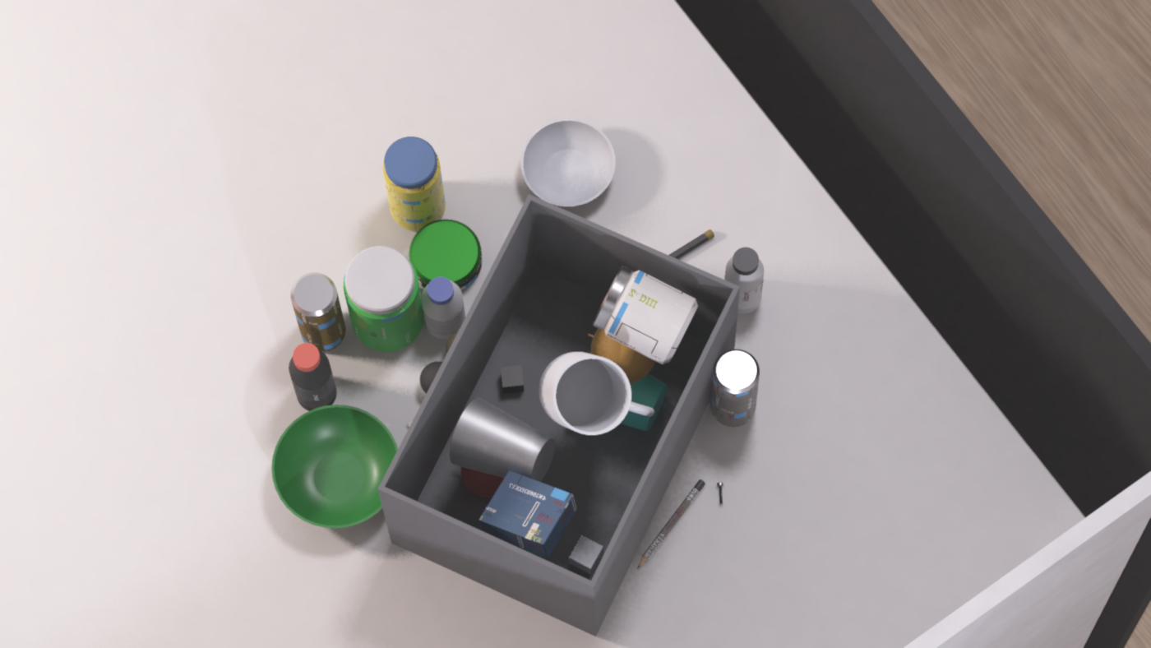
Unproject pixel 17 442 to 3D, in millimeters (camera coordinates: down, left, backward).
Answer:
(137, 649, -4005)

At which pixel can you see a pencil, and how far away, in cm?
(692, 244), 406.1 cm

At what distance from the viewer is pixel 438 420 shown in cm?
388.7

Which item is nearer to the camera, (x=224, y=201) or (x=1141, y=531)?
(x=1141, y=531)

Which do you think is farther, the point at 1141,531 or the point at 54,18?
the point at 54,18

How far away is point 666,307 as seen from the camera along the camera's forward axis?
3.803 m

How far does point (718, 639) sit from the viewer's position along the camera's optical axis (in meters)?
3.914

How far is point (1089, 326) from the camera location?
387.3 centimetres

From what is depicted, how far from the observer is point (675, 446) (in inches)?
152.50

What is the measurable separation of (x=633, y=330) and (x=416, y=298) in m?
0.281

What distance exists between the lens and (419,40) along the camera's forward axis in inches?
163.89

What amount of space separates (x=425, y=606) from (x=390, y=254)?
40.4 centimetres

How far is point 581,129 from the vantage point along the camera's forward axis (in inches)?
161.21

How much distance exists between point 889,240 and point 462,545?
83.9cm

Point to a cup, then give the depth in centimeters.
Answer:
(499, 443), 383.9 centimeters

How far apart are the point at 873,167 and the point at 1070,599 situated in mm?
630

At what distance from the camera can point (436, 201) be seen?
13.175 feet

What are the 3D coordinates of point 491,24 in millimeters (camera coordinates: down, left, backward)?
(-363, 102, -4168)
